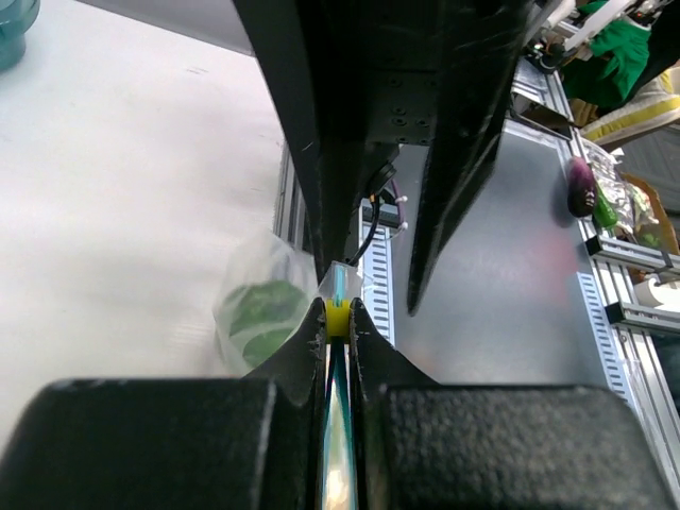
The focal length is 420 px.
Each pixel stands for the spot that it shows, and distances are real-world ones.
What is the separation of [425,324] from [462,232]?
17.3 centimetres

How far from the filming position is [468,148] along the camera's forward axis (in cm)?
13.0

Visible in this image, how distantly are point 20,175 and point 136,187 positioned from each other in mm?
108

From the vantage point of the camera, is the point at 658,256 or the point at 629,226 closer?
the point at 658,256

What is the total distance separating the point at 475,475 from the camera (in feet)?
0.099

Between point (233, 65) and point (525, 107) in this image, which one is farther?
point (525, 107)

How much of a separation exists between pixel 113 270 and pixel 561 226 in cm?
67.5

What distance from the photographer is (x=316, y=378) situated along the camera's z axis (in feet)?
0.267

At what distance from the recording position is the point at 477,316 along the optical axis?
55.1cm

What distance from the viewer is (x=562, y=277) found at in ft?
2.123

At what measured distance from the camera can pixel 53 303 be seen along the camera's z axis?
1.249 feet

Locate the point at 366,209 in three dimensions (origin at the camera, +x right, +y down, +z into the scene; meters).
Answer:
(0.030, -0.066, 0.564)

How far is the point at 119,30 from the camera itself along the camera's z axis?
0.566m

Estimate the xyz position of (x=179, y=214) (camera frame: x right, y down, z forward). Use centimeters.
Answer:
(-18.6, -5.0, 46.8)

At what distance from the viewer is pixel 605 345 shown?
24.08 inches

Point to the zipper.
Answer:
(336, 279)

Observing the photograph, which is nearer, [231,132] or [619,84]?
[231,132]

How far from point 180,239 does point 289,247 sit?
12.2 cm
